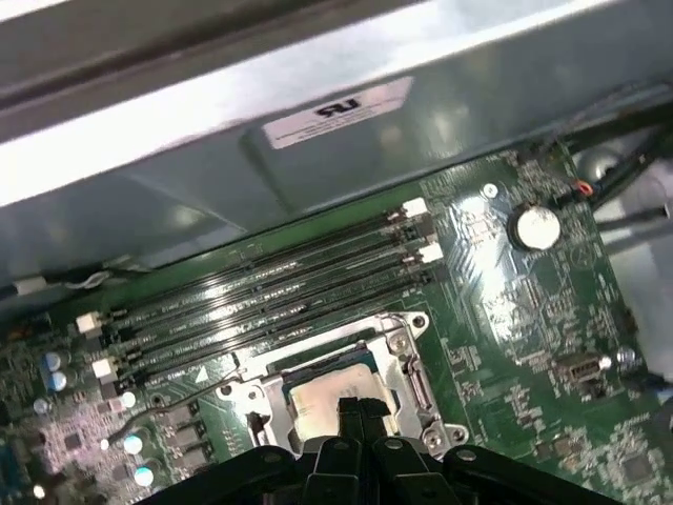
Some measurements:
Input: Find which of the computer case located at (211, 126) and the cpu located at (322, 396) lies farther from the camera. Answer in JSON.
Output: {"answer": "cpu"}
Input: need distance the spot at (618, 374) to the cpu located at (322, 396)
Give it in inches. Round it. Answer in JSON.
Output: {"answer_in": 6}
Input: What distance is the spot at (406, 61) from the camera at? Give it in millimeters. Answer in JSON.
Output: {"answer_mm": 73}
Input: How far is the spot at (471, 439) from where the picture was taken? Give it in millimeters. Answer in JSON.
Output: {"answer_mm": 194}
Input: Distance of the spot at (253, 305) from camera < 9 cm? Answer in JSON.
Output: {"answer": false}
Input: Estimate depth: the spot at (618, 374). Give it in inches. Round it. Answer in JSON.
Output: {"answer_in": 8}
